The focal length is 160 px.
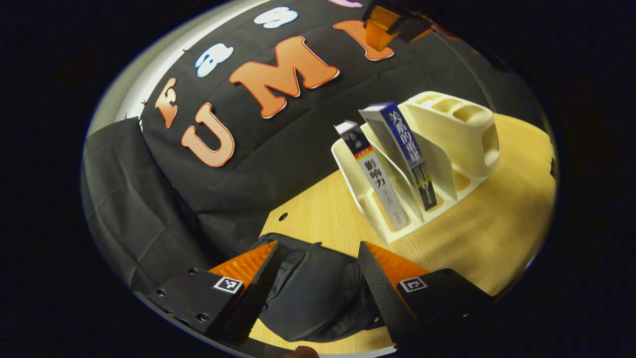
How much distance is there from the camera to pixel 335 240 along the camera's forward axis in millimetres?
384

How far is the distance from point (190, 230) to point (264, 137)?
0.79 metres

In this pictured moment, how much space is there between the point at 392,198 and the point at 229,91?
2.388 feet

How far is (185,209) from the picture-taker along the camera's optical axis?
774 mm

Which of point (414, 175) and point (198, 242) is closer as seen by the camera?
point (414, 175)

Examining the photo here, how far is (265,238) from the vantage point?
19.01 inches

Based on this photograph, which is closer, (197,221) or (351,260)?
(351,260)

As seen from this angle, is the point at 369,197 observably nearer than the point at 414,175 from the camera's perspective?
No

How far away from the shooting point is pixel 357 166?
0.44 meters

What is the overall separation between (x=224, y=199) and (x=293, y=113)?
0.65 metres

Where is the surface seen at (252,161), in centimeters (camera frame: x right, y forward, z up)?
(-30.7, 70.4, 11.1)

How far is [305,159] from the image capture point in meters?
0.71

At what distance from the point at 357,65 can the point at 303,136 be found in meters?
0.43

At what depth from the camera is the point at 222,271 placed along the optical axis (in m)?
0.08

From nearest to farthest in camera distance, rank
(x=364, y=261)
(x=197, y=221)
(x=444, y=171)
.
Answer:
1. (x=364, y=261)
2. (x=444, y=171)
3. (x=197, y=221)

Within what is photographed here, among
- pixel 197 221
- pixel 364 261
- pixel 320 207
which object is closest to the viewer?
pixel 364 261

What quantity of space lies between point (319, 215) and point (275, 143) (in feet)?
1.29

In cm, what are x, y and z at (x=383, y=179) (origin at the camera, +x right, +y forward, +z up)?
(10.7, 23.9, 0.6)

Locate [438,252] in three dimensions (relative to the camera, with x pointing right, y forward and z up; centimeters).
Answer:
(20.6, 18.5, -13.5)

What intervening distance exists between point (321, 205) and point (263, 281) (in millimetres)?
499

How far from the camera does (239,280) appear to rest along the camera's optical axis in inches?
2.72

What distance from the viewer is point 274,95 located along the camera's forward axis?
1.726 ft

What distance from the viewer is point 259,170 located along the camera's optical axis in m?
0.73
